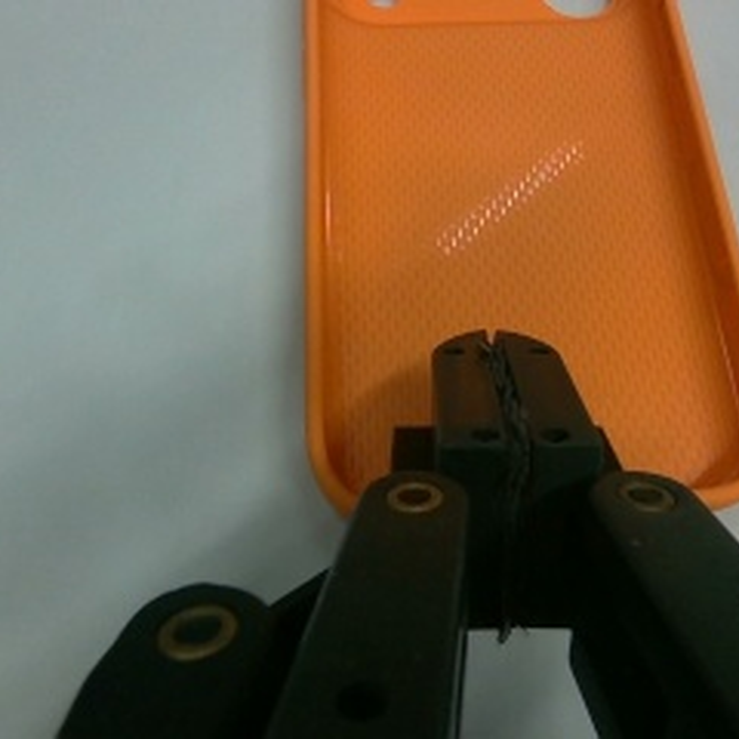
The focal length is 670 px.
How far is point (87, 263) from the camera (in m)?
0.12
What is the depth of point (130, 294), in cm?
12.1
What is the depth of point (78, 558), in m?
0.10
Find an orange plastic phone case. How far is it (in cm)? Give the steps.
Pixel: (515, 201)
Edge pixels: (309, 255), (737, 255)
Apparent size = 737 - 309 = 428 px
Real size: about 7.2 cm
Distance from the camera = focal length * real size / apparent size = 670 * 7.2 / 428 = 11.3 cm
